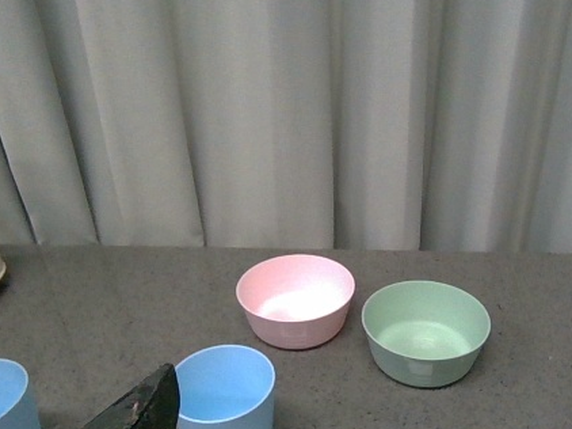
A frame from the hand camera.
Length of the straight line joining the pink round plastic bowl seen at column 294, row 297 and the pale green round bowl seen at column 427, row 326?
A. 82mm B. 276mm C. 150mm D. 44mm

C

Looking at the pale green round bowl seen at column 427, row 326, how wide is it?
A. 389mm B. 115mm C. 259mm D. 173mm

B

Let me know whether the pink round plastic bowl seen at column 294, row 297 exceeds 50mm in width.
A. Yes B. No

A

